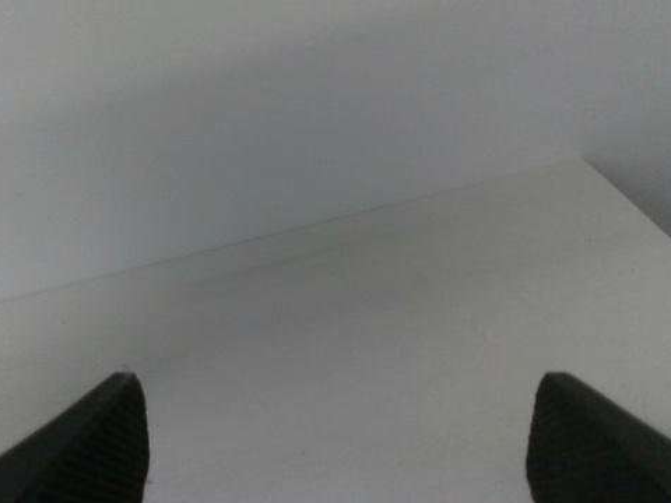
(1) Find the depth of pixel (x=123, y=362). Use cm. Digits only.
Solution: 50.8
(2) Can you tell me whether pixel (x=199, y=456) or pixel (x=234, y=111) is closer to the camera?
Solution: pixel (x=199, y=456)
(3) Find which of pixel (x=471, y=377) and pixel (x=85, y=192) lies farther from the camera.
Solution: pixel (x=85, y=192)
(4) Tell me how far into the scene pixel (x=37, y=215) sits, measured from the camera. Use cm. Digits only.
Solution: 64.2
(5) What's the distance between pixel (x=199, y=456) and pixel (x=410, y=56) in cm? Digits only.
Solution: 38.6
